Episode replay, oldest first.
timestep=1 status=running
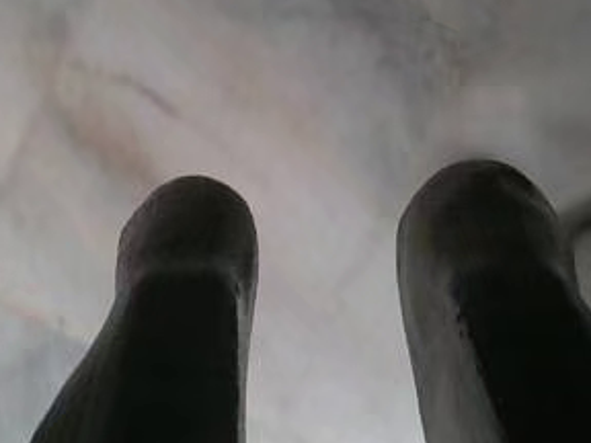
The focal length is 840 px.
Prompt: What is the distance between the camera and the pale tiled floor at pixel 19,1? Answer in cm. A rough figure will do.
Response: Its depth is about 61 centimetres.

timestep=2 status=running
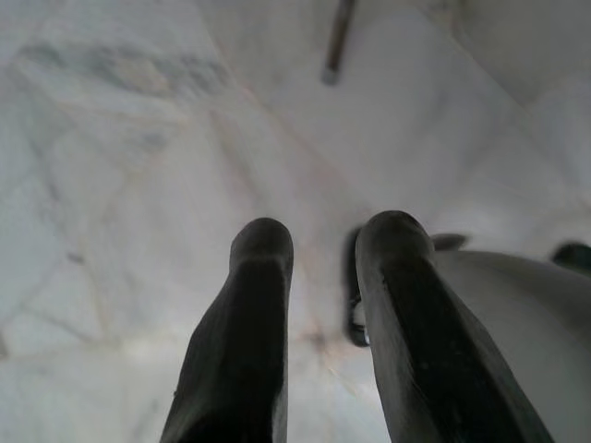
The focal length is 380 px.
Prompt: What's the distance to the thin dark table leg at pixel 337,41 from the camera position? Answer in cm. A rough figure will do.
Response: It's roughly 53 centimetres from the lens.

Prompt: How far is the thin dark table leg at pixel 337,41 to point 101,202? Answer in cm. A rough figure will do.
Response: The distance is about 46 centimetres.

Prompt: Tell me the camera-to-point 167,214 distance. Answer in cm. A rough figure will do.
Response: It's 62 centimetres away.

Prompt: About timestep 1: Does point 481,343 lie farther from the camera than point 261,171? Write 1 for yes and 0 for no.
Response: 0

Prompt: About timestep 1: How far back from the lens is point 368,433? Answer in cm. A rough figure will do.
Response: It's 64 centimetres away.

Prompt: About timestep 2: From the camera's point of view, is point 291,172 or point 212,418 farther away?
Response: The farther one is point 291,172.

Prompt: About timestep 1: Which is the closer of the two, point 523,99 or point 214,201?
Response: Point 214,201 is the nearer one.

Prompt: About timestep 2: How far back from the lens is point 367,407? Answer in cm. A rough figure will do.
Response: About 61 centimetres.

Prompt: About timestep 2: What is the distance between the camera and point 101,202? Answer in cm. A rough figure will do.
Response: Roughly 63 centimetres.

